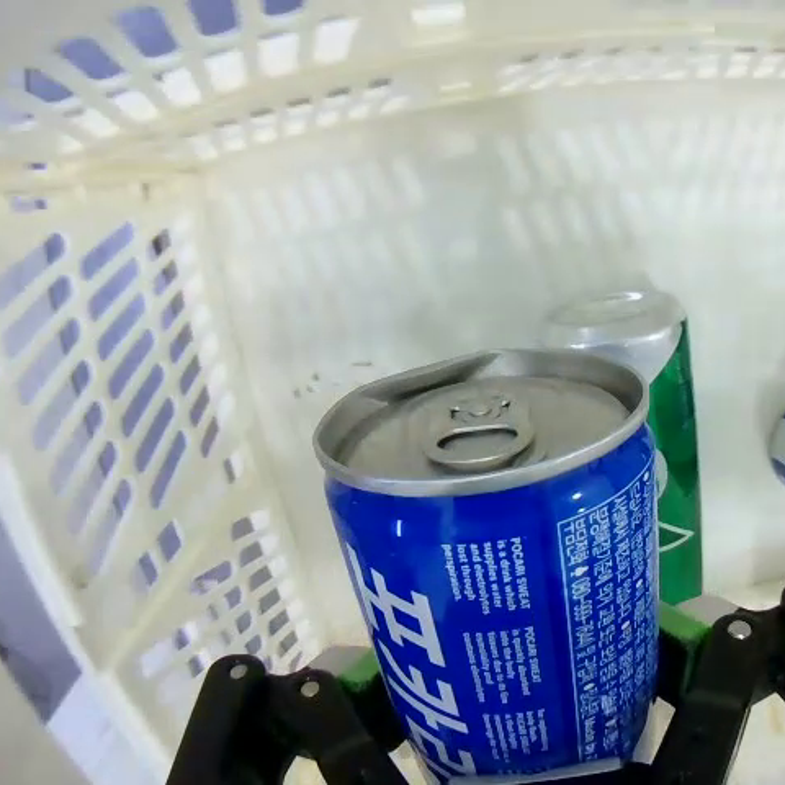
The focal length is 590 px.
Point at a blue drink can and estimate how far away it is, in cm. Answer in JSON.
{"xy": [506, 573], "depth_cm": 8.1}
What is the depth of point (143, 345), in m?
0.166
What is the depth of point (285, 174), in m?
0.205
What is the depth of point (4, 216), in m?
0.102
